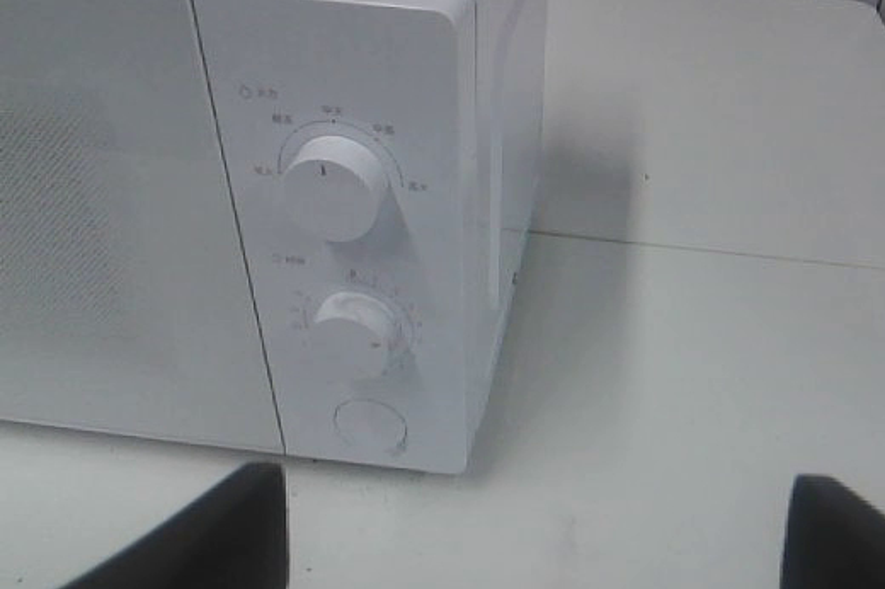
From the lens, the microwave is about 313 millimeters away.
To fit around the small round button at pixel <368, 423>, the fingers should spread 35 millimeters.
